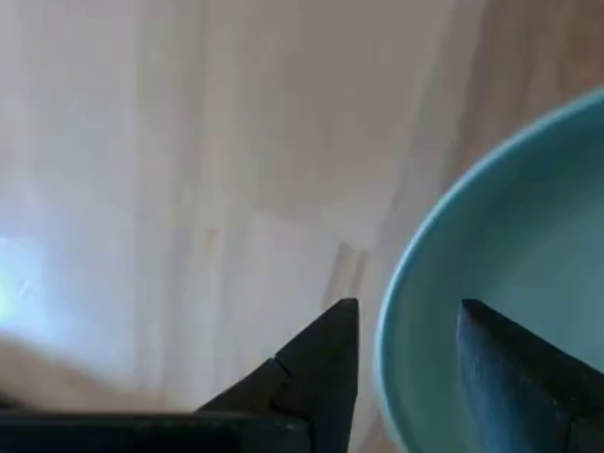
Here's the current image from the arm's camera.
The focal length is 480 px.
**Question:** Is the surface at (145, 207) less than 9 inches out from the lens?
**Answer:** Yep

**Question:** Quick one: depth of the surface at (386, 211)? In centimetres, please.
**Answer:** 14.7 centimetres

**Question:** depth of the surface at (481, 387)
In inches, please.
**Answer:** 3.3 inches

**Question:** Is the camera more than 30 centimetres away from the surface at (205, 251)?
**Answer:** Nope

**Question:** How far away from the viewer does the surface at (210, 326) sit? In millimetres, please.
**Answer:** 199 millimetres

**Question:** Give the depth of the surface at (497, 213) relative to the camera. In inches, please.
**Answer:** 4.8 inches

